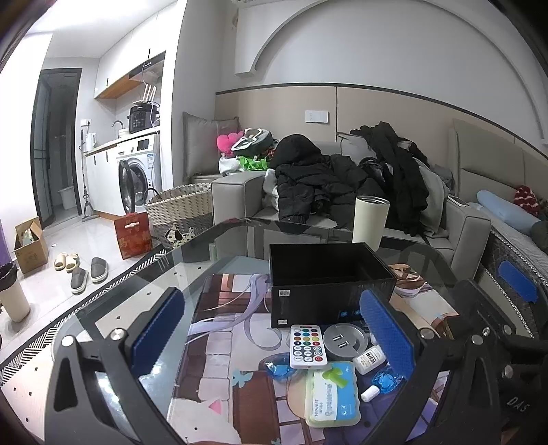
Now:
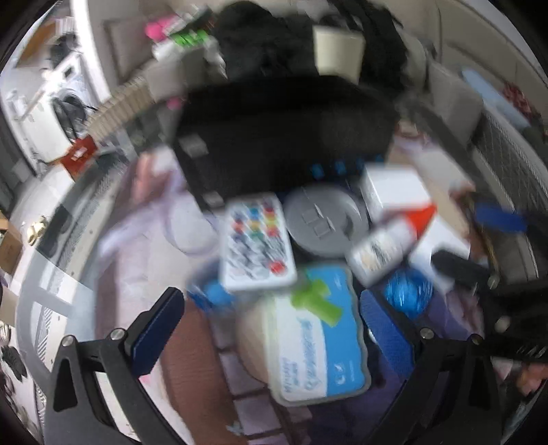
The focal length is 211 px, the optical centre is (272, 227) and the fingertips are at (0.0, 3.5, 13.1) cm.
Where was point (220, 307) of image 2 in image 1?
[280, 377]
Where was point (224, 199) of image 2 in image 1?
[289, 324]
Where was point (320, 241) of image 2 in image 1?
[340, 350]
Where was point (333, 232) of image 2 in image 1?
[348, 346]
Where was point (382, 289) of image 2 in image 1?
[371, 377]
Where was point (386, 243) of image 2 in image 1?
[376, 352]
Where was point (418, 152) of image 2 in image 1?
[416, 294]
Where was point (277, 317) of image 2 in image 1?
[314, 382]
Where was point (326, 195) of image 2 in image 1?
[347, 328]
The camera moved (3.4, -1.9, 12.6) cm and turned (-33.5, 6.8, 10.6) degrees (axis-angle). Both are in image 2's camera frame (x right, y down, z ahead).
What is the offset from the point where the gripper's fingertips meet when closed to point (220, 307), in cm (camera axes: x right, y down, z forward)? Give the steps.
Match in image 1: (280, 377)
Lens distortion: too large to triangulate
Estimated depth ≈ 12.5 cm
Right of the camera ≈ -3.3 cm
Down from the camera ≈ 5.1 cm
Offset = (right, down, depth) − fingertips = (-3.3, 5.1, 12.5) − (0.0, 3.5, 13.1) = (-3.3, 1.6, -0.6) cm
Between the fingers? maybe
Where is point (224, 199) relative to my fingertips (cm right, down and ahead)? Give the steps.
Match in image 1: (289, 324)
Lens distortion: too large to triangulate
Estimated depth ≈ 16.1 cm
Right of the camera ≈ -3.8 cm
Down from the camera ≈ -2.2 cm
Offset = (right, down, depth) − fingertips = (-3.8, -2.2, 16.1) − (0.0, 3.5, 13.1) = (-3.8, -5.7, 3.0) cm
Between the fingers? no
